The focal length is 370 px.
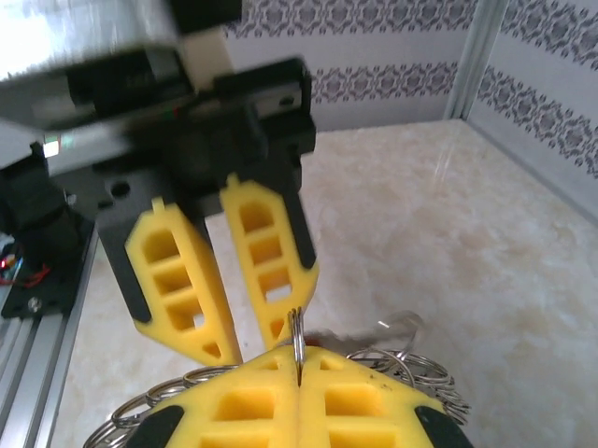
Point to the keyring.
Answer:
(298, 329)

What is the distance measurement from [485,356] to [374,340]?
0.116 m

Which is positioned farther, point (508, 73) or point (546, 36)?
point (508, 73)

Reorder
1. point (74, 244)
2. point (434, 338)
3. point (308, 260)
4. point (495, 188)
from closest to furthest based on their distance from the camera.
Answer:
point (308, 260) → point (434, 338) → point (74, 244) → point (495, 188)

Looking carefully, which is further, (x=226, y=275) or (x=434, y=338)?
(x=226, y=275)

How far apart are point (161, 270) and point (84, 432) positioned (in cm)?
29.8

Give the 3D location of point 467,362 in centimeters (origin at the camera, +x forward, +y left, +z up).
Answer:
(37.6, -17.3, -13.9)

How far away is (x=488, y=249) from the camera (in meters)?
0.499

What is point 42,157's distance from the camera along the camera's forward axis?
382 millimetres

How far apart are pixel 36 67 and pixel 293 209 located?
7.7 cm

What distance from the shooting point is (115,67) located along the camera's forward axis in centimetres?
8.3

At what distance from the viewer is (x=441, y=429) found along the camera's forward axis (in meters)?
0.057

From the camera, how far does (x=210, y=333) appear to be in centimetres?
11.9

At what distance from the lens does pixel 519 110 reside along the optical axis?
0.697 metres

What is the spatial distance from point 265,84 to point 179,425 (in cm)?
11.2

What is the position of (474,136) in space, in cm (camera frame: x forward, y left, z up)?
(74.3, -35.6, 18.6)

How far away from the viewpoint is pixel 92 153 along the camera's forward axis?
118 mm

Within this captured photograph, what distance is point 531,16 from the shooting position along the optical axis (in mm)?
644
